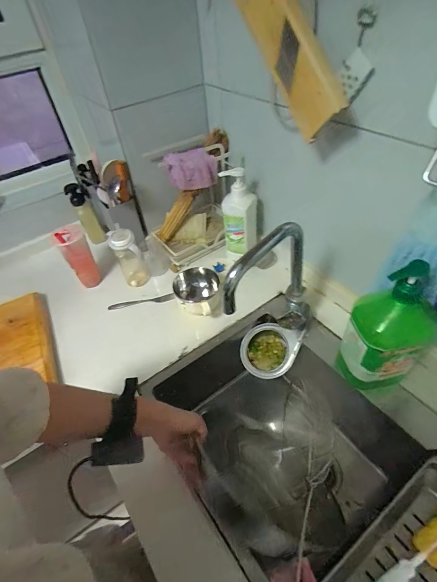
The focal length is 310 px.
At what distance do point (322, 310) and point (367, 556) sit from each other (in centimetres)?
47.7

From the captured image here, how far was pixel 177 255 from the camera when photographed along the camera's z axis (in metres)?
0.929

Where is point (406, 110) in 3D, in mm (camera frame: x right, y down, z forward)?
(308, -296, 517)

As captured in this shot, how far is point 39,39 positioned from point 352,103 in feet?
2.775

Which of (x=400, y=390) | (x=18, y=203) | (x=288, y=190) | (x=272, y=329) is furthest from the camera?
(x=18, y=203)

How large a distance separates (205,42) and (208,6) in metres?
0.085

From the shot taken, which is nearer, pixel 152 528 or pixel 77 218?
pixel 152 528

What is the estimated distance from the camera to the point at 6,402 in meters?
0.363

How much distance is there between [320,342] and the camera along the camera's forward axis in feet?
2.425

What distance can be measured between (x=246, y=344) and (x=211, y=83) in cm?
73.3

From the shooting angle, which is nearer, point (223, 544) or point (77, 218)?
point (223, 544)

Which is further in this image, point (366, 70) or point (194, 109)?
point (194, 109)

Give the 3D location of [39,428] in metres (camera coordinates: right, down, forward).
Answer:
(-0.215, 0.165, 0.375)

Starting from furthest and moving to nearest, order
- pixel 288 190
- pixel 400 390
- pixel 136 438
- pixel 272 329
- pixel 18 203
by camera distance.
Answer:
pixel 18 203 → pixel 288 190 → pixel 272 329 → pixel 400 390 → pixel 136 438

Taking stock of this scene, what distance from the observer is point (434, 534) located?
50.6 cm

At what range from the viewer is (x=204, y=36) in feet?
2.614

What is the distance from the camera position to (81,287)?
912 millimetres

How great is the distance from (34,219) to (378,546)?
119.1 cm

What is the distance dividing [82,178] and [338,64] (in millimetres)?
754

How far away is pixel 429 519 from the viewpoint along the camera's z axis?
53.4 centimetres

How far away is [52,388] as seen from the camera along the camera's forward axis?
43.6cm

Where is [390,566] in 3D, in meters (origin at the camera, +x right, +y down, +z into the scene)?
(0.281, 0.450, 0.510)

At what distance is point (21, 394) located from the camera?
14.61 inches
